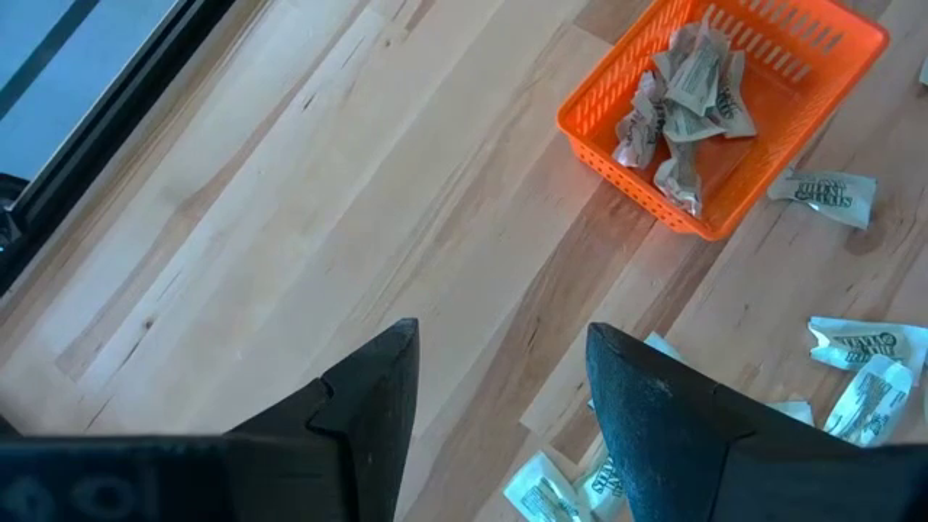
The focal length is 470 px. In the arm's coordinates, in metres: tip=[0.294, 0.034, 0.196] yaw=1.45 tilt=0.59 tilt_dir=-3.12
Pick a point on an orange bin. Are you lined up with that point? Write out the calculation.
Orange bin: at (814, 45)
Spot straight below the gripper: (513, 365)
Gap right in the picture ≈ 0.186 m
Gap up in the picture ≈ 0.187 m
Picture right, in the arm's axes = (cos(yaw), sin(yaw)) = (cos(1.45), sin(1.45)) = (0.121, 0.993)
Picture up, in the arm's axes = (-sin(yaw), cos(yaw)) = (-0.993, 0.121)
Move = gap right · picture right + gap up · picture up = 0.186 · (0.121, 0.993) + 0.187 · (-0.993, 0.121) = (-0.163, 0.207) m
New position = tip + move = (0.294, 0.034) + (-0.163, 0.207) = (0.131, 0.241) m
Distance to move = √((-0.163)² + 0.207²) = 0.263 m
Lined up (within 0.02 m)? 0.263 ≥ 0.02, so no
